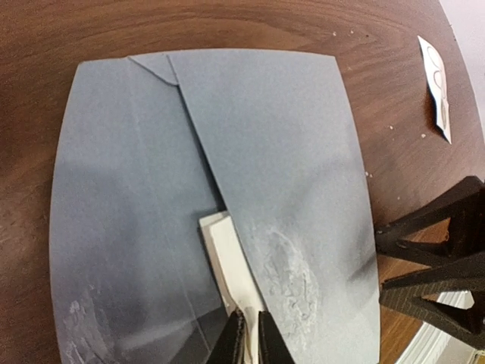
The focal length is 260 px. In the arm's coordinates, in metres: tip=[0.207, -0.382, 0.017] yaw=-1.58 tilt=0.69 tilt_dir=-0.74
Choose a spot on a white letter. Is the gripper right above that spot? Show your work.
White letter: pixel (231, 262)
Spot straight below the gripper: (246, 317)
Error right in the picture: about -0.007 m
Error up in the picture: about 0.026 m
Picture right, in the arm's axes = (cos(yaw), sin(yaw)) = (cos(-1.58), sin(-1.58)) = (-0.009, -1.000)
Picture up, in the arm's axes = (-sin(yaw), cos(yaw)) = (1.000, -0.009)
Move = error right * picture right + error up * picture up = -0.007 * (-0.009, -1.000) + 0.026 * (1.000, -0.009) = (0.026, 0.007) m
Goal = tip + move = (0.207, -0.382) + (0.026, 0.007) = (0.233, -0.375) m
Length of the move = sqrt(0.026^2 + 0.007^2) = 0.027 m
Lined up (within 0.02 m)? 0.027 >= 0.02, so no
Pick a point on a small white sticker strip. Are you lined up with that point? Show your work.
Small white sticker strip: pixel (439, 86)
Spot straight below the gripper: (246, 317)
Error right in the picture: about 0.225 m
Error up in the picture: about 0.172 m
Picture right, in the arm's axes = (cos(yaw), sin(yaw)) = (cos(-1.58), sin(-1.58)) = (-0.009, -1.000)
Picture up, in the arm's axes = (-sin(yaw), cos(yaw)) = (1.000, -0.009)
Move = error right * picture right + error up * picture up = 0.225 * (-0.009, -1.000) + 0.172 * (1.000, -0.009) = (0.170, -0.227) m
Goal = tip + move = (0.207, -0.382) + (0.170, -0.227) = (0.377, -0.609) m
Length of the move = sqrt(0.170^2 + (-0.227)^2) = 0.284 m
Lined up (within 0.02 m)? 0.284 >= 0.02, so no
